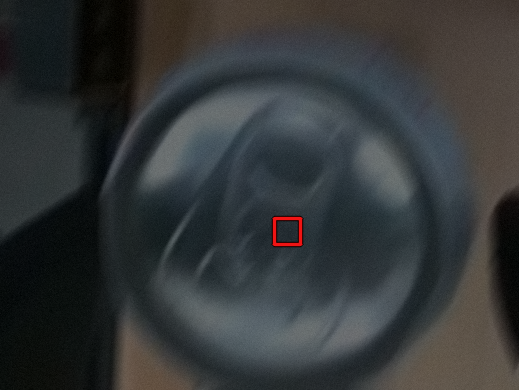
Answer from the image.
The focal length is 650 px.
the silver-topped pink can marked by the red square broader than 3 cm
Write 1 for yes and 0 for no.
1
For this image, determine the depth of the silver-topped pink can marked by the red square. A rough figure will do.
10 cm.
